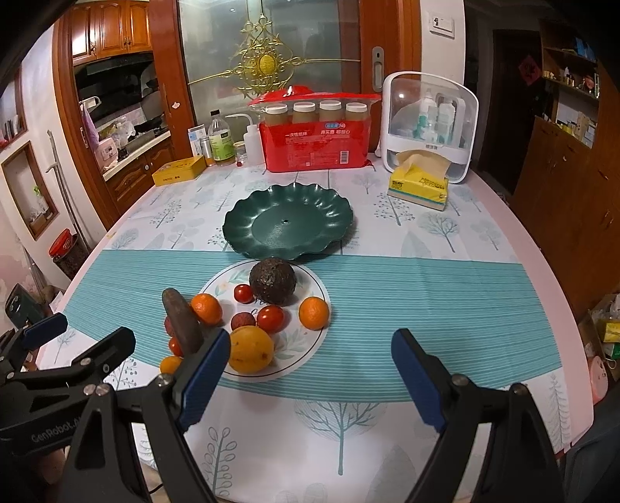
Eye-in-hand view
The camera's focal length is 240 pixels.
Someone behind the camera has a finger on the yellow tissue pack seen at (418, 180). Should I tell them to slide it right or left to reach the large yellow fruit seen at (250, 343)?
Left.
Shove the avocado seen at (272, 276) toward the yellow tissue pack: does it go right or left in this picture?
Right.
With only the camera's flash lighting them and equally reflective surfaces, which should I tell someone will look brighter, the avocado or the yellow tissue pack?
The avocado.
